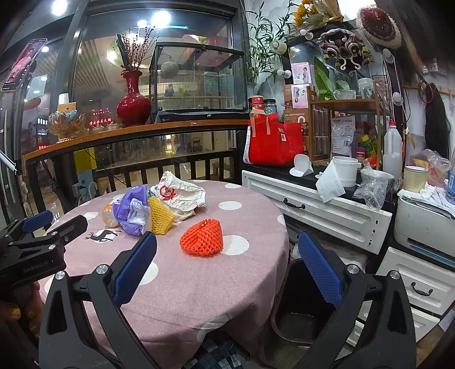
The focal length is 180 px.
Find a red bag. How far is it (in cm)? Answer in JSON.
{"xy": [273, 142], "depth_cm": 78.0}
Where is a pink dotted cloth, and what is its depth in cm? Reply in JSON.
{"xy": [185, 296], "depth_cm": 20.6}
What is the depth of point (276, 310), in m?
0.312
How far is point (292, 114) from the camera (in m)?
0.890
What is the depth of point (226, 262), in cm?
27.9
